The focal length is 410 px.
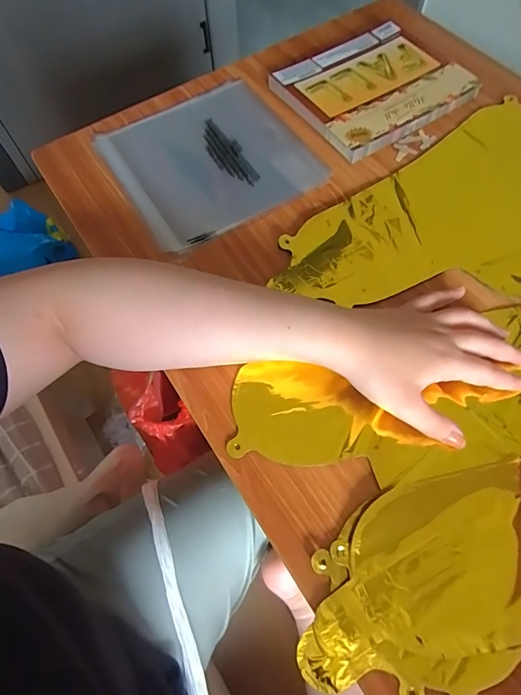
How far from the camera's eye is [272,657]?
836 mm

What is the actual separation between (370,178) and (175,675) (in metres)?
0.56

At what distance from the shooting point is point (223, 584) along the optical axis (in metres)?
0.51

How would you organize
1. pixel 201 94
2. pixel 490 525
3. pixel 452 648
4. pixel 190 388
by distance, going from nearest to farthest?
1. pixel 452 648
2. pixel 490 525
3. pixel 190 388
4. pixel 201 94

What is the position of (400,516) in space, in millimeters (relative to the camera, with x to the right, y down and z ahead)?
(100, 120, 292)

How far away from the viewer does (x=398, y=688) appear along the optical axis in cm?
25.8

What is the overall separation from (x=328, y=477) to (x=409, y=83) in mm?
455

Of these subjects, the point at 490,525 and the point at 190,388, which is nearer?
the point at 490,525

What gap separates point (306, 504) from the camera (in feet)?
1.01

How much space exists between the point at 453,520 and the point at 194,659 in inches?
13.38

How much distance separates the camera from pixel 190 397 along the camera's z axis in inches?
13.74

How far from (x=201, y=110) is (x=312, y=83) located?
0.445 ft

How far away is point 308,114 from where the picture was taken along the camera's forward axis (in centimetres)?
46.8

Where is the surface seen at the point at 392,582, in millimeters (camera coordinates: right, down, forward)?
(90, 159, 278)

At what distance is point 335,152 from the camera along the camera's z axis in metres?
0.45

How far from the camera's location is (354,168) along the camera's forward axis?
0.45 meters

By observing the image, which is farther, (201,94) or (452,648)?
(201,94)

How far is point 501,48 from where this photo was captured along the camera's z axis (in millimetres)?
765

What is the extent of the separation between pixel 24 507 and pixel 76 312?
411 millimetres

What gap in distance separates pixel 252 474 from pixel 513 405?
0.22 m

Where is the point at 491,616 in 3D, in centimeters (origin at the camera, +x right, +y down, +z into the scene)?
(15.0, 17.4, 26.6)

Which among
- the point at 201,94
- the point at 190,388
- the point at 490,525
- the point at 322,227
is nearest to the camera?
the point at 490,525

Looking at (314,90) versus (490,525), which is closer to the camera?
(490,525)
